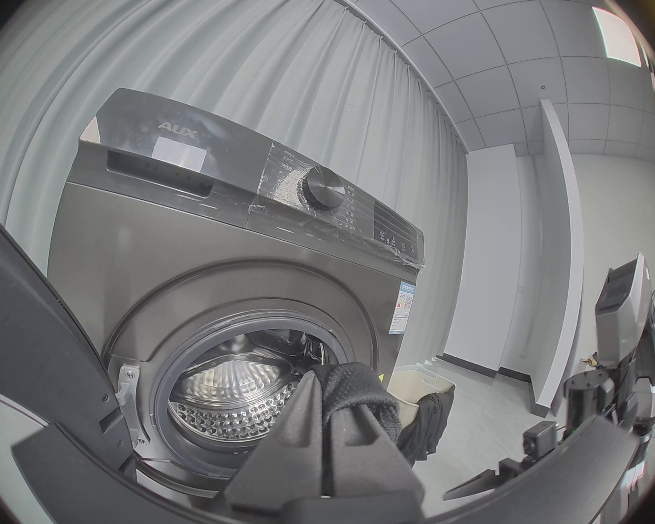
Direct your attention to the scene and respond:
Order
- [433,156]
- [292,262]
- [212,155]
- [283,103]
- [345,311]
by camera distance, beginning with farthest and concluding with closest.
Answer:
[433,156] > [283,103] > [345,311] > [292,262] > [212,155]

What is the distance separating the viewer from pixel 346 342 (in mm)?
324

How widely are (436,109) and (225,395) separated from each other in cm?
302.1

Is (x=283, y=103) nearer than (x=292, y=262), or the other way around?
(x=292, y=262)

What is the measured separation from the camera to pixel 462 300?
208.3cm

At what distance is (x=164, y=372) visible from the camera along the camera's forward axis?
162 mm

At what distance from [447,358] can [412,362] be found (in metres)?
0.762

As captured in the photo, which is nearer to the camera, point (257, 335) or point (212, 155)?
point (212, 155)

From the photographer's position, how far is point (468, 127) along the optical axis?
79.78 inches

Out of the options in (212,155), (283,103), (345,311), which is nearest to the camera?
(212,155)

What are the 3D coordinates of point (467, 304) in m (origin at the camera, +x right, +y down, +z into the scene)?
(1.680, 0.502, 2.030)

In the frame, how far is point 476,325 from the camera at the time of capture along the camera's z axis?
1889mm

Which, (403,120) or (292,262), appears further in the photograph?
(403,120)

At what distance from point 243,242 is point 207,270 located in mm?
51

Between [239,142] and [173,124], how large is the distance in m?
0.078

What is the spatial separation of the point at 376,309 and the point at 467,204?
2825 mm

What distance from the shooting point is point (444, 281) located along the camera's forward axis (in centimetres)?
181.8

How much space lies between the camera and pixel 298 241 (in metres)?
0.246

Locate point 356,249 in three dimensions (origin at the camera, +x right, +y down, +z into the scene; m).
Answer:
(0.045, -0.020, 0.303)

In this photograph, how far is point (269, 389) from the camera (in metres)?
0.516

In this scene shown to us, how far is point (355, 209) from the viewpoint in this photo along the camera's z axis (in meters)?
0.299

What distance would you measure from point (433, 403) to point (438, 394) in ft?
0.322

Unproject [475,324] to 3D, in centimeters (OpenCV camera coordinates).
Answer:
(173.4, 71.9, 190.1)
